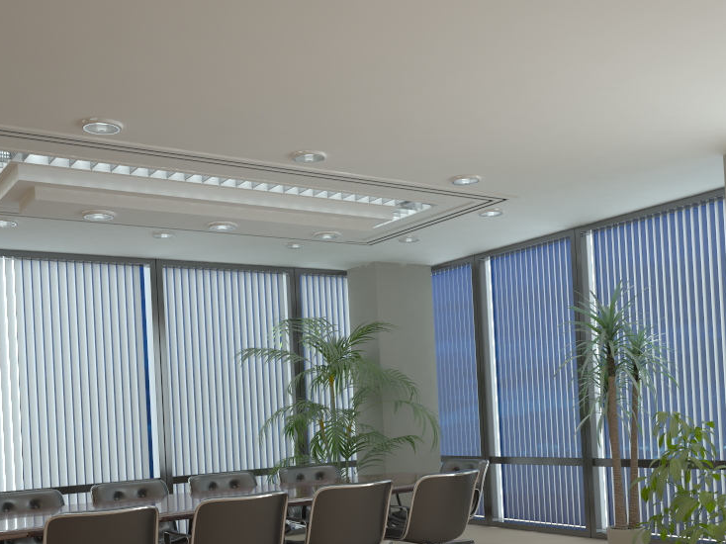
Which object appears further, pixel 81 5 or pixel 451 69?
pixel 451 69

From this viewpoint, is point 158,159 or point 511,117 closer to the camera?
point 511,117

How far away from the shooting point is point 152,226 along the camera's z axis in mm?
7777

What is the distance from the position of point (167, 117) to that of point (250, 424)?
5205 mm

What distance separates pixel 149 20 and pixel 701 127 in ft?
11.4

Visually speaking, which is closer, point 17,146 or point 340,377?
point 17,146

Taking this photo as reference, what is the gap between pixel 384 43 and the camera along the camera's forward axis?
4239 millimetres

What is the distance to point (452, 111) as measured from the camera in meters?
5.18

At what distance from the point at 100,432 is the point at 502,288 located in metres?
4.50

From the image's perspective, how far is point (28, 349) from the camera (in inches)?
336

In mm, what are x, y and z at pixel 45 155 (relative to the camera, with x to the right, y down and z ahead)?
(-1962, -700, 5693)

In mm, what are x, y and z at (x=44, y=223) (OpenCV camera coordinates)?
(-2626, -383, 7510)

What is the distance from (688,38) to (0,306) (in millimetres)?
6663

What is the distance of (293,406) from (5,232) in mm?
3127

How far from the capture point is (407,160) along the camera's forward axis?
241 inches

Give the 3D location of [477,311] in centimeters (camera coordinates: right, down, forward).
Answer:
(128, 43, 974)

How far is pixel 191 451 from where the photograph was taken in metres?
9.21

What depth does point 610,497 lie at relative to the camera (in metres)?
8.14

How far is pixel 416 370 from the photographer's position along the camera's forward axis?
396 inches

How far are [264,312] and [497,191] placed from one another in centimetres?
382

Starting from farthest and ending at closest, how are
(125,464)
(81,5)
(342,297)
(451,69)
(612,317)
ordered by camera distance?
(342,297) > (125,464) > (612,317) > (451,69) > (81,5)

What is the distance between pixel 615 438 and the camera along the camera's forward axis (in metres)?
6.97

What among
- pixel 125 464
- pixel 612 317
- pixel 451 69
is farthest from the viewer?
pixel 125 464
